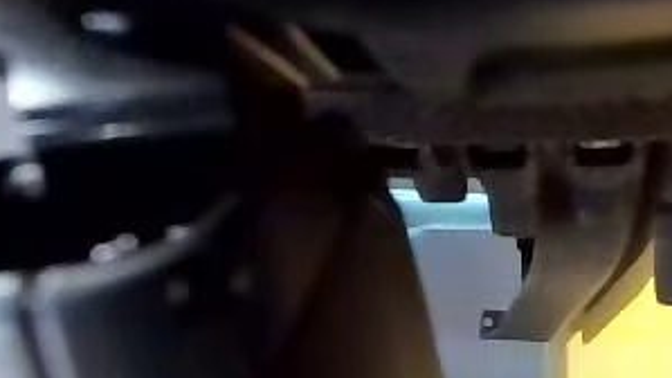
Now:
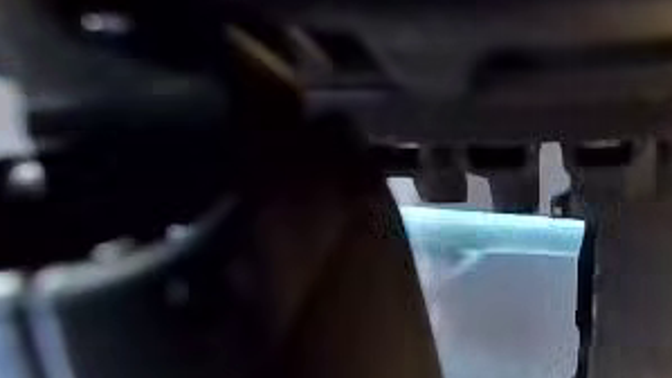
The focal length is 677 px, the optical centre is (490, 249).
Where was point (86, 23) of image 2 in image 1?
on the gripper
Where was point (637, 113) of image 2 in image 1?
on the gripper
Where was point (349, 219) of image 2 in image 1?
on the gripper
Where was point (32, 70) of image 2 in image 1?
on the gripper
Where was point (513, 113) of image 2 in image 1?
on the gripper
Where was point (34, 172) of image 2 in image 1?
on the gripper
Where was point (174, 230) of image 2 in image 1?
on the gripper
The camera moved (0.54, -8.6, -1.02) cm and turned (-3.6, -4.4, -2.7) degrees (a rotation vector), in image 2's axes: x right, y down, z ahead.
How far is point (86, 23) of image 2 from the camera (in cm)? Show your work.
Same point in image 1: it moves with the camera, so can't triangulate
Depth ≈ 5.6 cm
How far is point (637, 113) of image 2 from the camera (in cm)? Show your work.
Same point in image 1: it moves with the camera, so can't triangulate
Depth ≈ 6.9 cm
